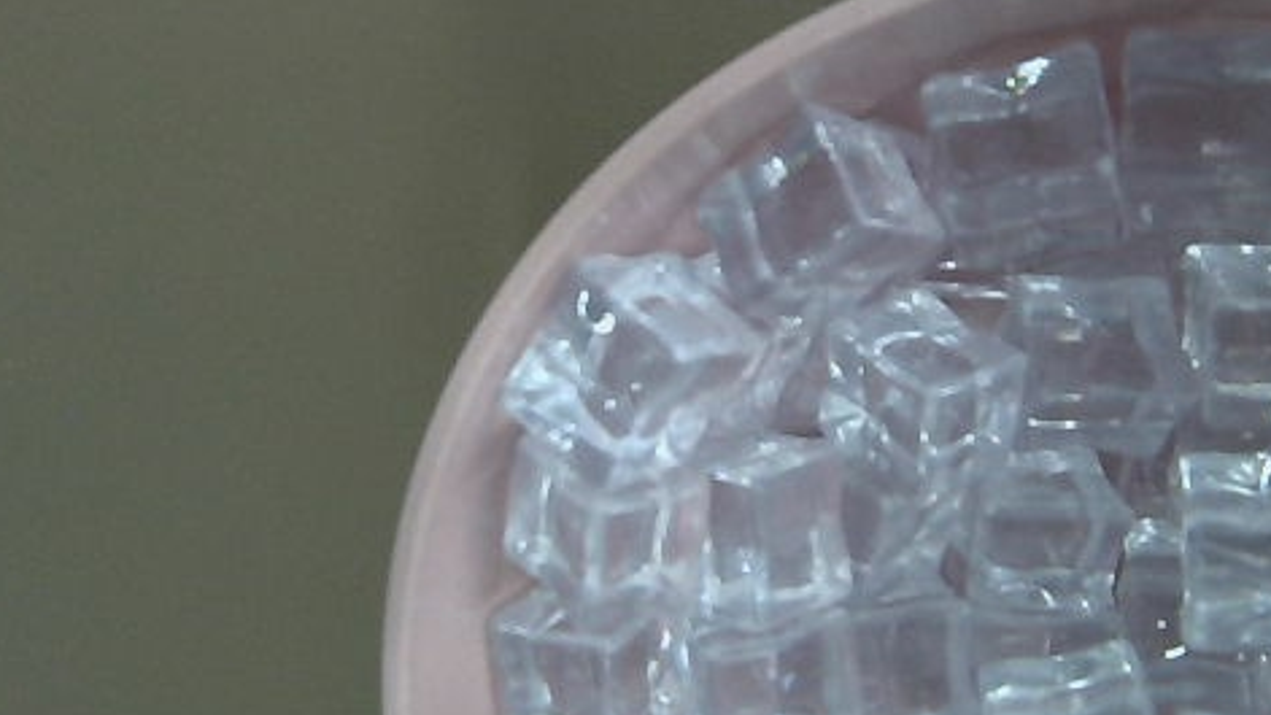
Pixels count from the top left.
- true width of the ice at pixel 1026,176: 24 mm
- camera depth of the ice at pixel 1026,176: 171 mm
